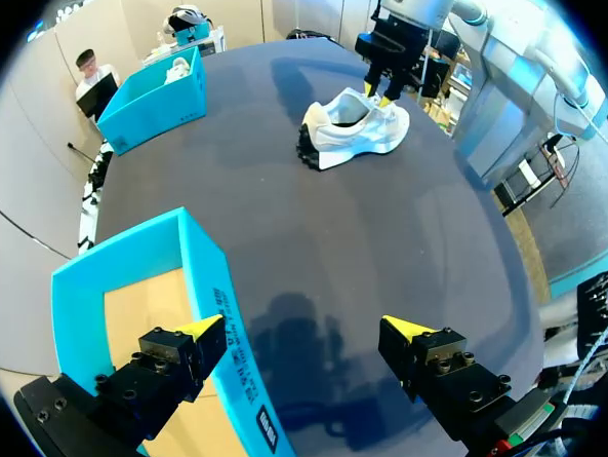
Q1. What's the depth to the shoebox at x=121, y=249?
a: 81.9 cm b: 10.0 cm c: 40.7 cm d: 20.2 cm
A1. d

Q2. What's the depth to point x=321, y=379?
a: 15.6 cm b: 25.4 cm c: 67.4 cm d: 41.3 cm
A2. b

Q3. What's the depth to point x=400, y=360?
a: 3.0 cm b: 7.9 cm c: 4.8 cm
A3. b

Q4. What's the depth to point x=314, y=216?
a: 36.4 cm b: 18.1 cm c: 73.5 cm
A4. a

Q5. What's the depth to point x=252, y=144?
a: 86.2 cm b: 43.8 cm c: 22.3 cm
A5. b

Q6. What's the depth to point x=348, y=180?
a: 80.8 cm b: 162.8 cm c: 40.1 cm
A6. c

